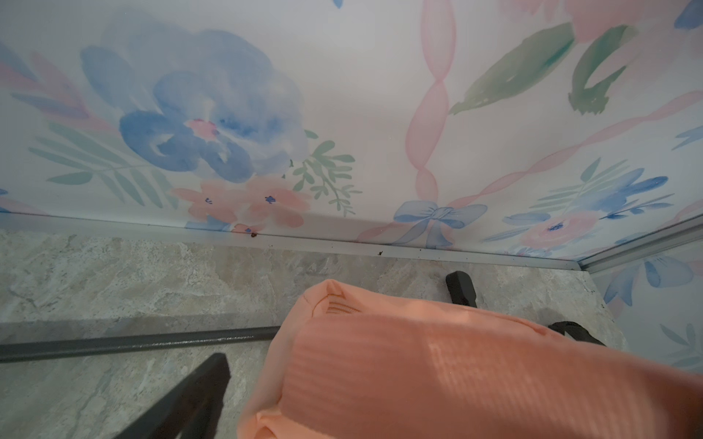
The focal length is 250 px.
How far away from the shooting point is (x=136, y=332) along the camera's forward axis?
0.235 meters

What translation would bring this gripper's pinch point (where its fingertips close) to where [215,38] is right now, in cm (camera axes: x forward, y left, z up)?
(6.0, 8.2, 16.0)

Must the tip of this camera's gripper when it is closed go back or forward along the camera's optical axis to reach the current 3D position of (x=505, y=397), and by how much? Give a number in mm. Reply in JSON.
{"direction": "back", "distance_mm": 25}

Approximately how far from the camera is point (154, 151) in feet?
0.713

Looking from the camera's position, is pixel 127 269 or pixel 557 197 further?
pixel 557 197

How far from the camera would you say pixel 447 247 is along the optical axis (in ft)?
1.480

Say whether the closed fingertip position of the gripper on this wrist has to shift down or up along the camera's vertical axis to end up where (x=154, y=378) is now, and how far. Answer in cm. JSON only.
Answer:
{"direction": "down", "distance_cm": 8.2}

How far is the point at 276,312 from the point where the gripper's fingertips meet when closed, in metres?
0.214

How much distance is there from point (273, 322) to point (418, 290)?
0.211m

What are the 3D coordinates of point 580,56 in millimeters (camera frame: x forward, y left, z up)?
(191, -182, 122)

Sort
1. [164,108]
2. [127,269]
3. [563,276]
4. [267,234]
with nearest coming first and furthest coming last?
[164,108], [127,269], [267,234], [563,276]

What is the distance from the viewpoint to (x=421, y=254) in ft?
1.375

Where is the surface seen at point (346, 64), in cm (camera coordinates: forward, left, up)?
(17.7, 0.0, 10.8)

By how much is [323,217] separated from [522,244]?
16.07 inches

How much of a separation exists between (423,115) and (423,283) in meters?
0.244

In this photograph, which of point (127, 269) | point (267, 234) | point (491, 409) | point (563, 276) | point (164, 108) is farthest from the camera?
point (563, 276)

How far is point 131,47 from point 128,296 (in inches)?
8.39

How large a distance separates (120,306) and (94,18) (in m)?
0.225

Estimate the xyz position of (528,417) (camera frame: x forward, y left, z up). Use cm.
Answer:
(6.3, -4.7, -4.6)

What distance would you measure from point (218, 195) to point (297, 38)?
17.8cm

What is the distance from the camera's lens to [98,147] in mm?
208

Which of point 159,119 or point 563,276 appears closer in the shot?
point 159,119

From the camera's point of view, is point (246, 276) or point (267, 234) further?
point (267, 234)

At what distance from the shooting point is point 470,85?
202 millimetres

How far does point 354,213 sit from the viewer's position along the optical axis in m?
0.332

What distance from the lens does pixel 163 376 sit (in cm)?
22.6

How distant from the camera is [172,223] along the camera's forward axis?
298 millimetres
